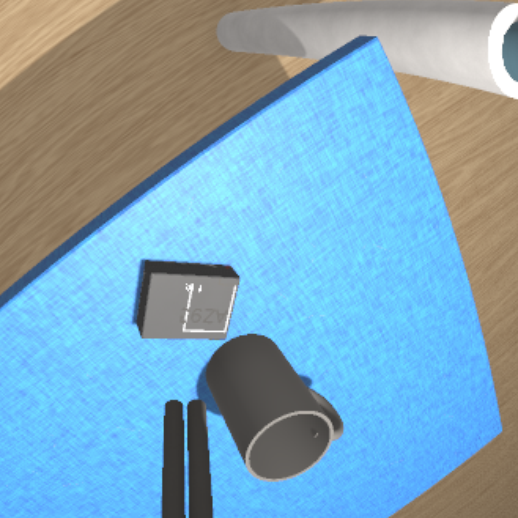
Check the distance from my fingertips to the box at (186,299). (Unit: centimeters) My estimate: 26.2 cm.
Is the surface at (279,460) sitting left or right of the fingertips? Right, as far as I can tell.
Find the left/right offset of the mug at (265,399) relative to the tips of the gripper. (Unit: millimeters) Something like 61 mm to the right.
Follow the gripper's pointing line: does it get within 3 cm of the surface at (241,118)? No.
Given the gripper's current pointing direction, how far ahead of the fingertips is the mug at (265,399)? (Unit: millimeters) Looks like 198 mm.
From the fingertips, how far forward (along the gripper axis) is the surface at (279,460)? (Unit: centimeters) Approximately 19.9 cm.
